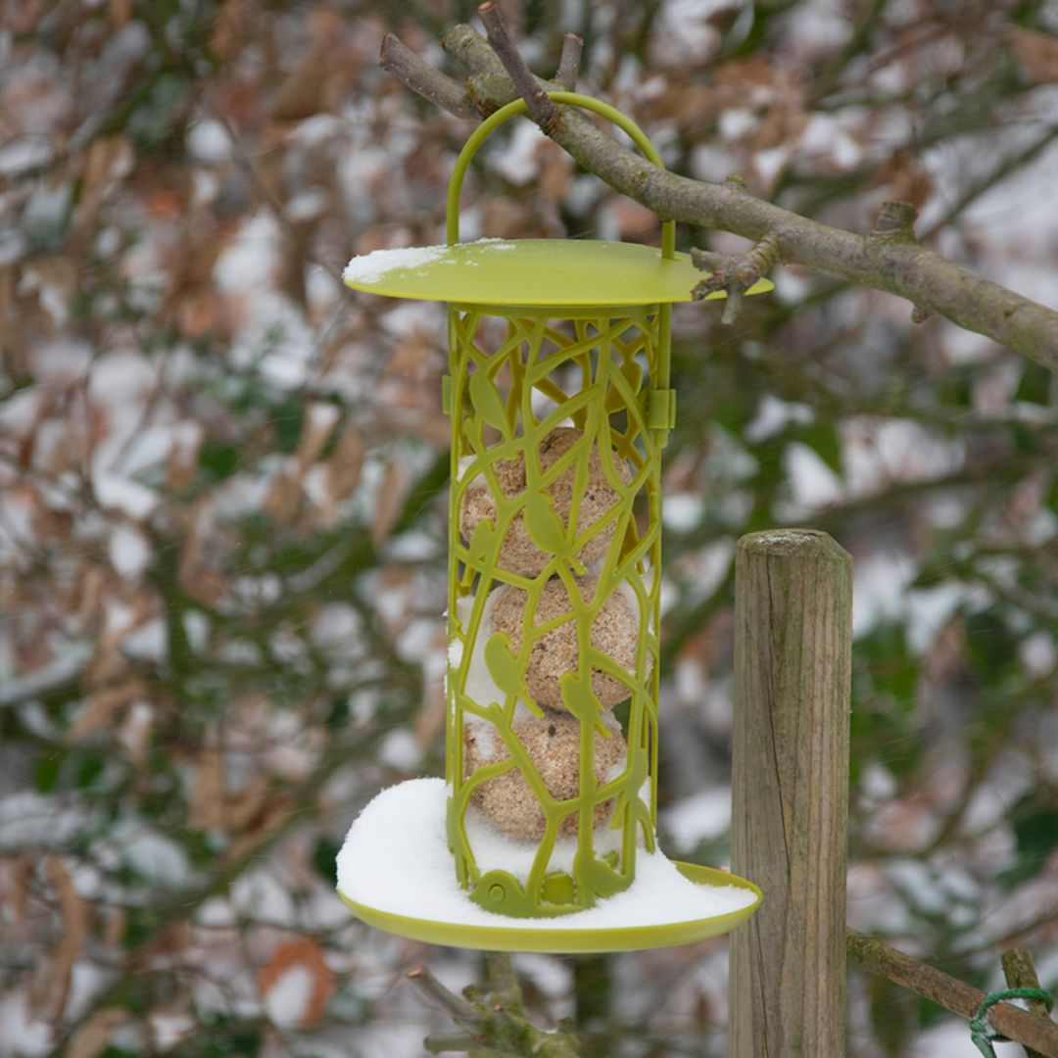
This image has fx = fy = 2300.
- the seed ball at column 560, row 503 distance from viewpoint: 88.9 cm.
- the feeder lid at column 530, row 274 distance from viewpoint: 83.2 cm.
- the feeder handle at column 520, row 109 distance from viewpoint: 88.4 cm.
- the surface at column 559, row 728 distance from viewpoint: 89.7 cm.
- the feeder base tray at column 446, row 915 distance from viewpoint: 86.2 cm.
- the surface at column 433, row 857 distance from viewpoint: 91.8 cm.
